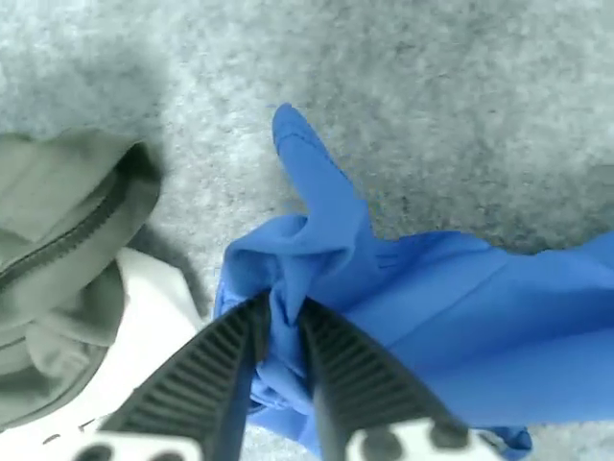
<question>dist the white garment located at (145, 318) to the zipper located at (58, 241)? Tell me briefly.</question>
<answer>roughly 5.0 cm</answer>
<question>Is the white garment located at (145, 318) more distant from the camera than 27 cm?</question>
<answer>No</answer>
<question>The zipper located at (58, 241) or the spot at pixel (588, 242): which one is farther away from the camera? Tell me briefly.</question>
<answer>The spot at pixel (588, 242), by depth.</answer>
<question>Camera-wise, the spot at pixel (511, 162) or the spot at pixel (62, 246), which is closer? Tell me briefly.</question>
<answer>The spot at pixel (62, 246) is closest.</answer>
